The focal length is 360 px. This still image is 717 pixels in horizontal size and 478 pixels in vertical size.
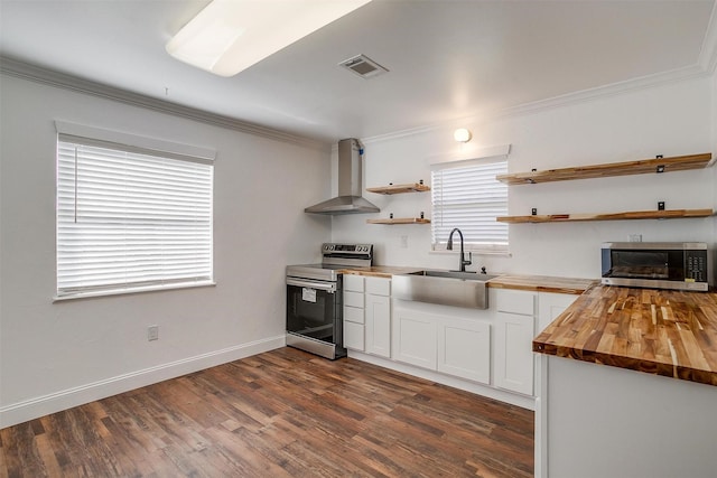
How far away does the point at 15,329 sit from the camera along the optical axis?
243 cm

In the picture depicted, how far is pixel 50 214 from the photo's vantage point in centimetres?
257

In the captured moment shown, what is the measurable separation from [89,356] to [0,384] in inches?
19.0

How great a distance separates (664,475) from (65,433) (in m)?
3.07

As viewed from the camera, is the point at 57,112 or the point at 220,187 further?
the point at 220,187

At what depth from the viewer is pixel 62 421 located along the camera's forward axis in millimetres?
2455

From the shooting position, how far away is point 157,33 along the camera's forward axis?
6.65ft

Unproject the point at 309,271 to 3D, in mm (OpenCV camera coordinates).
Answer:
(-525, 350, 3895)

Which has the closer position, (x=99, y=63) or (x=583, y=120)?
(x=99, y=63)

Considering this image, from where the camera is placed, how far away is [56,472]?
6.33 ft

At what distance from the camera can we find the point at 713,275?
2375mm

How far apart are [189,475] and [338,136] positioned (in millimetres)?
3407

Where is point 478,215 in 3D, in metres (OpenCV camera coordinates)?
(1.16, -0.23, 3.47)

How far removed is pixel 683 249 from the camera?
222 cm

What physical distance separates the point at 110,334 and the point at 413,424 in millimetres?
2423

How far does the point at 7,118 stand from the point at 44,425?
2.06 metres

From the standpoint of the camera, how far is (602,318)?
1483mm

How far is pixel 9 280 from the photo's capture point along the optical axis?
2.40 m

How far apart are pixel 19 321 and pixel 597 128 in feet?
14.4

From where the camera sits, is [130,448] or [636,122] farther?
[636,122]

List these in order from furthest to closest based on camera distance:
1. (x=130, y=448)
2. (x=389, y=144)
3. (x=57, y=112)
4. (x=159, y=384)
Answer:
(x=389, y=144)
(x=159, y=384)
(x=57, y=112)
(x=130, y=448)

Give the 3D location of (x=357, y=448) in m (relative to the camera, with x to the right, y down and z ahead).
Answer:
(0.00, 1.24, 2.14)

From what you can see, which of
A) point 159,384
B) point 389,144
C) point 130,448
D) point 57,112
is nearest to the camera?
point 130,448
